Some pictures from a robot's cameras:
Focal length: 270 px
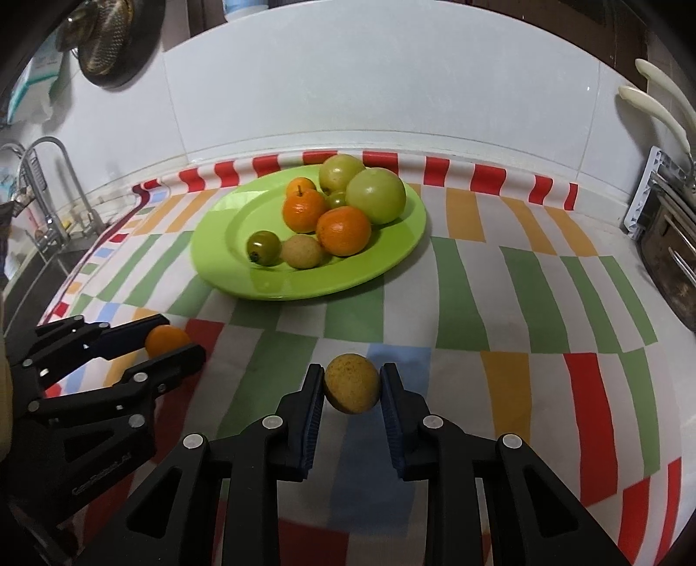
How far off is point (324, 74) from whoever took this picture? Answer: Approx. 22.7 centimeters
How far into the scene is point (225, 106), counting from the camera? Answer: Approx. 25.9 centimeters
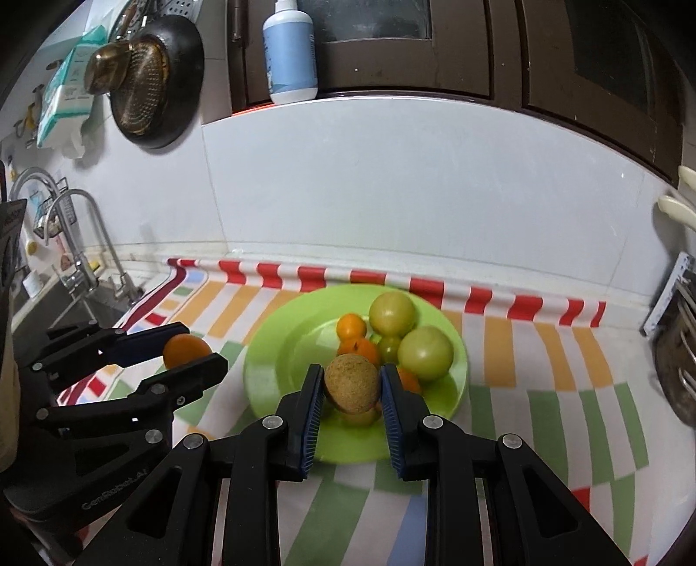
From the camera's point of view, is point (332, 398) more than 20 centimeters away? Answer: No
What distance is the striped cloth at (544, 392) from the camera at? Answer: Approx. 21.4 centimeters
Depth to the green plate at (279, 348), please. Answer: Approx. 26.9 centimeters
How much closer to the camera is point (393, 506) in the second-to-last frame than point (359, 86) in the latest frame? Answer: 16.0 centimeters
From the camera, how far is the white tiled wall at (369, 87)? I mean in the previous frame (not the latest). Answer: Approx. 23.6 centimeters
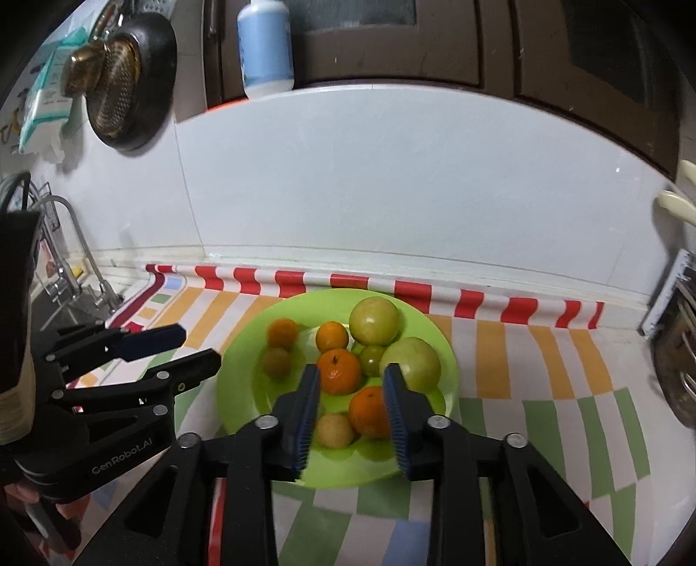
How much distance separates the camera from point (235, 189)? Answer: Approx. 28.2 centimeters
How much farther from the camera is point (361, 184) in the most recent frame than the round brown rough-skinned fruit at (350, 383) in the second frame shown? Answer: 15.2 centimeters
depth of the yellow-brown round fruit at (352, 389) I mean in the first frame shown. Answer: Approx. 10.2 centimeters
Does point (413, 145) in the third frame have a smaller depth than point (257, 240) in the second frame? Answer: Yes
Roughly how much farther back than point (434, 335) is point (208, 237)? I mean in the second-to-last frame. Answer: Approx. 16.2 centimeters
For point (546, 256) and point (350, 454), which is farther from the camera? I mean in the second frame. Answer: Point (546, 256)
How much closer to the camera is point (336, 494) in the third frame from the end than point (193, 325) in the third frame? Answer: 20.0 centimeters
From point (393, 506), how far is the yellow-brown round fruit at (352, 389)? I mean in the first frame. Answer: Approx. 6.6 centimeters
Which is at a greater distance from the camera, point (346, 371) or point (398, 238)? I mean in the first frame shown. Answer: Point (398, 238)
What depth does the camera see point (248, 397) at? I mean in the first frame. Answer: Approx. 13.8 centimeters
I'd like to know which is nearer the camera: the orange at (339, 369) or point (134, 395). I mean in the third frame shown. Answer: Point (134, 395)
